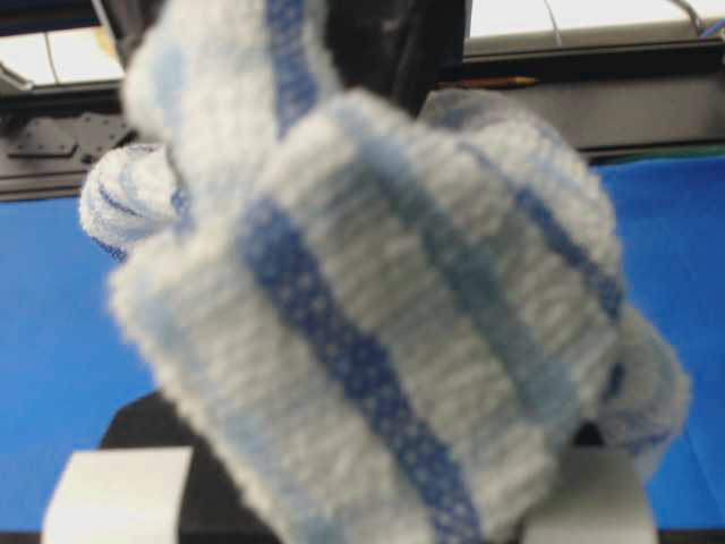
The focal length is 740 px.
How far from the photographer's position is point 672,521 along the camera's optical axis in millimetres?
357

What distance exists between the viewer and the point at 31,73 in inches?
28.18

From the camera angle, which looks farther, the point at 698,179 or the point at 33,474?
the point at 698,179

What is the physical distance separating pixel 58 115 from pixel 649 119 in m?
0.52

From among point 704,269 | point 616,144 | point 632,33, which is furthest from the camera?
point 632,33

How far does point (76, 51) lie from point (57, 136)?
0.19 metres

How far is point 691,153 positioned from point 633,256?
0.13 meters

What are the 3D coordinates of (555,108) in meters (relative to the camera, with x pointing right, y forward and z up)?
(0.174, 0.646, 0.154)

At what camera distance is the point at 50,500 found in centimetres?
37.8

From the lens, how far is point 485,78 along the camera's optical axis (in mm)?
684

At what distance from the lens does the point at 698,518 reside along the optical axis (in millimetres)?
358

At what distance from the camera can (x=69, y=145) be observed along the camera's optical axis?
0.63m

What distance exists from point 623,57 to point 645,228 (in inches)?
9.61

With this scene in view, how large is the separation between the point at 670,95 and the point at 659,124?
0.05 m

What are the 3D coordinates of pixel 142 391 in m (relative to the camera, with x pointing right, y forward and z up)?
(-0.125, 0.427, -0.063)

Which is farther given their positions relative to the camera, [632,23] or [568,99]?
[632,23]

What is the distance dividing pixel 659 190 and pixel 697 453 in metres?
0.23

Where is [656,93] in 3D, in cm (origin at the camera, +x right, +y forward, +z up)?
(26.7, 65.8, 17.0)

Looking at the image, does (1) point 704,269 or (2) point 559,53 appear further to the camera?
(2) point 559,53

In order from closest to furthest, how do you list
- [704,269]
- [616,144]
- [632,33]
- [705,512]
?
[705,512]
[704,269]
[616,144]
[632,33]

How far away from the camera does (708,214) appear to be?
0.52 m

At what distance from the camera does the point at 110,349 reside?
452 millimetres

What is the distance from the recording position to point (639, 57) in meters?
0.68
